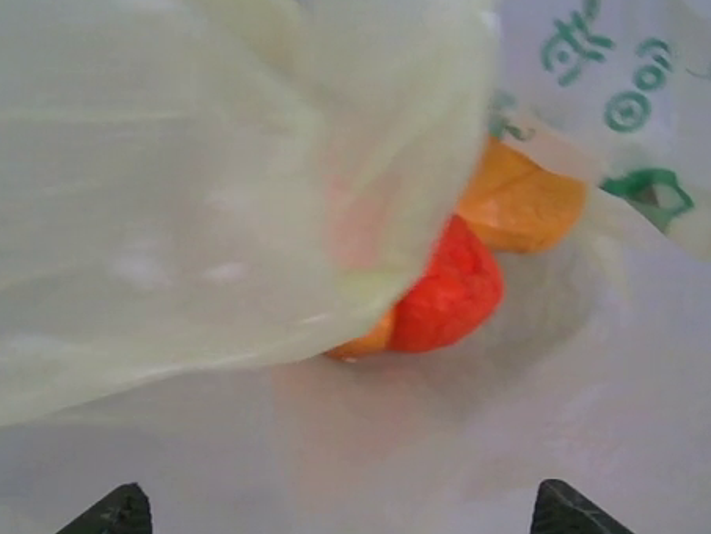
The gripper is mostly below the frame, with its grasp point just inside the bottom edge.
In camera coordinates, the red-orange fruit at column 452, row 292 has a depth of 10 inches.
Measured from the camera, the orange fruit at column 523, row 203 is 12 inches away.
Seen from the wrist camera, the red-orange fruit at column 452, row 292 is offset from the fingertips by 2 inches to the right.
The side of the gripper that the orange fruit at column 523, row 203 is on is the right.
